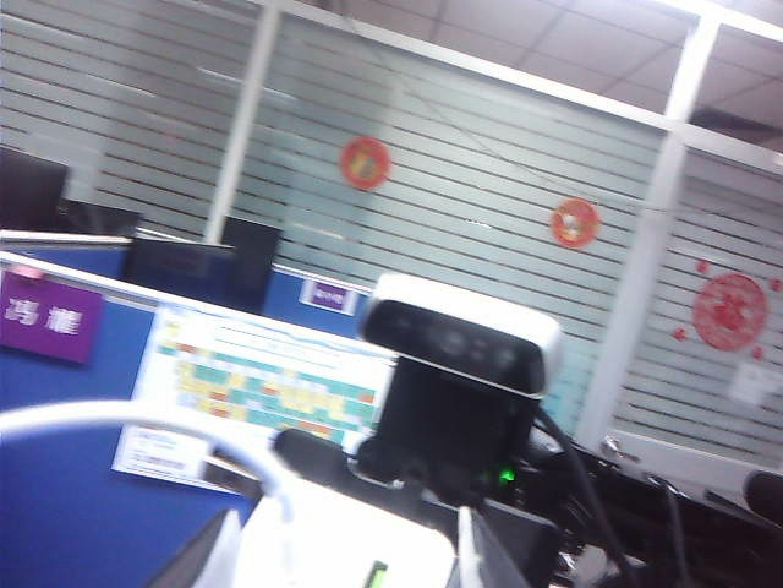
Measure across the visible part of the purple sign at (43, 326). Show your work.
Real span ≈ 7.5 cm
Opposite edges: (38, 351), (54, 283)
Span in pixels = √((54 − 38)² + (351 − 283)²) = 70 px
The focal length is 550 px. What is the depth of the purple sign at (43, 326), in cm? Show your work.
Distance = focal length × real span ÷ span in pixels = 550 × 7.5 ÷ 70 = 58.9 cm
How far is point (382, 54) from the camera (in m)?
1.568
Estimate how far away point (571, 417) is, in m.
1.667
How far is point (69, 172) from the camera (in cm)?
106.4
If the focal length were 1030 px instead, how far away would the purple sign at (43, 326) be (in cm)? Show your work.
Distance = focal length × real span ÷ span in pixels = 1030 × 7.5 ÷ 70 = 110.4 cm
